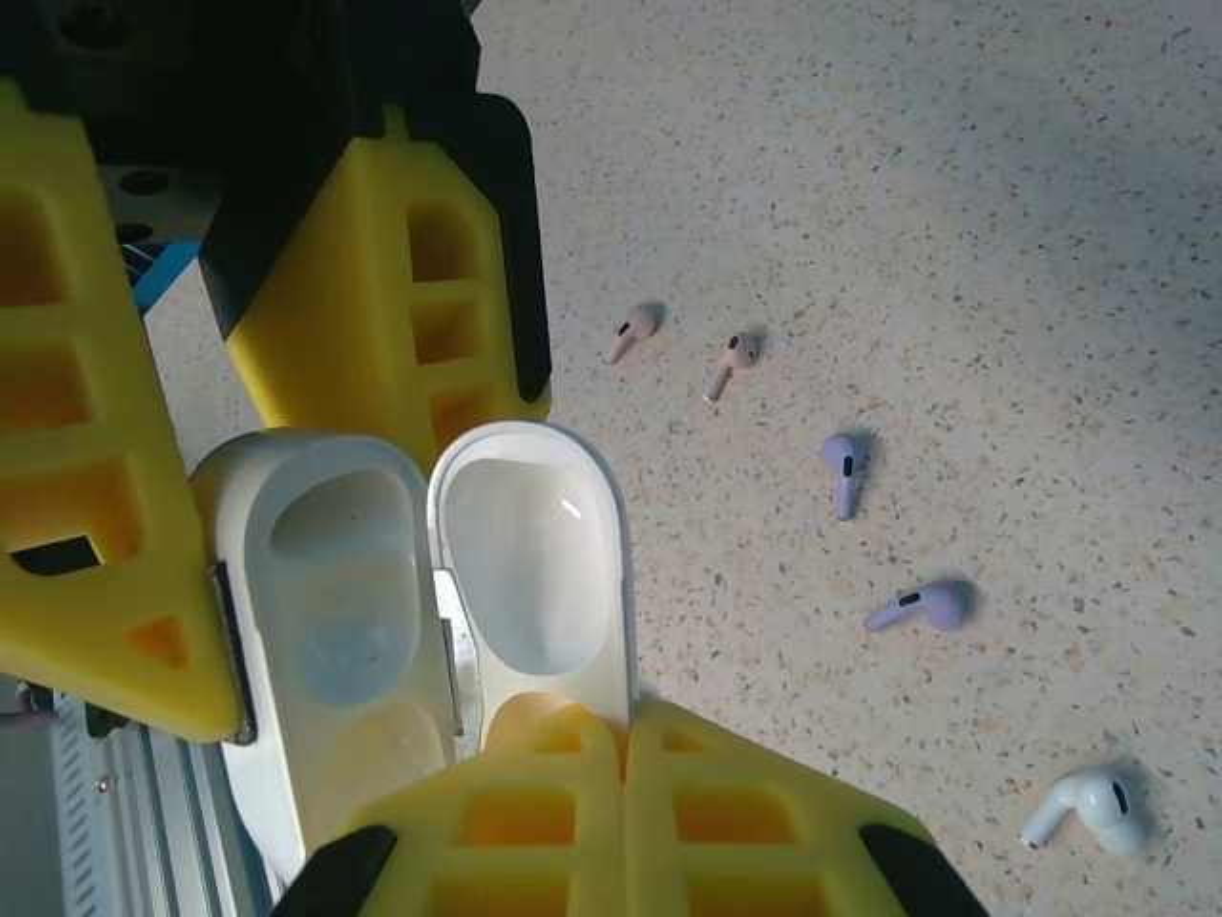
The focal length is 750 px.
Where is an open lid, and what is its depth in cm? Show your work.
Pixel: (535, 545)
Opposite edges: (517, 423), (543, 695)
Span in pixels = √((543 - 517)² + (695 - 423)²) = 273 px
Physical span ≈ 3.1 cm
Depth = focal length × physical span / span in pixels = 750 × 3.1 / 273 = 8.5 cm
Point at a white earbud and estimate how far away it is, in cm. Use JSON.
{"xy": [1089, 807], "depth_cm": 20.8}
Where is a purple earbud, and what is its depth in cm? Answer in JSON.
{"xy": [842, 469], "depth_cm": 27.6}
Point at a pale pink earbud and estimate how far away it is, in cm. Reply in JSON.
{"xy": [631, 329], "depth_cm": 34.9}
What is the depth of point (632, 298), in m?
0.370
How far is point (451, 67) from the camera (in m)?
0.091
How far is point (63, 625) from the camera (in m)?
0.066
